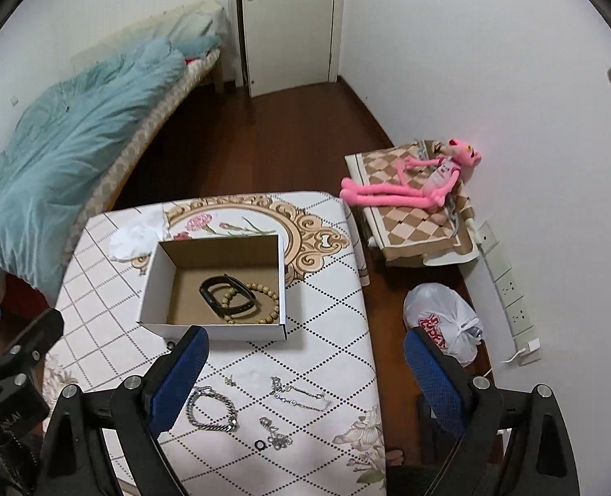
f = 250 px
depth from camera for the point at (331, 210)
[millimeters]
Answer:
445 mm.
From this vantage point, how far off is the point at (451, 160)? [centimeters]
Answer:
68.9 cm.
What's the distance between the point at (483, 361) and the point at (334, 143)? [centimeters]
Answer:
127.6 cm.
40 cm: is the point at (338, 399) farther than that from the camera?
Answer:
No.
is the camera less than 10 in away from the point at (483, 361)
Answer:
No.
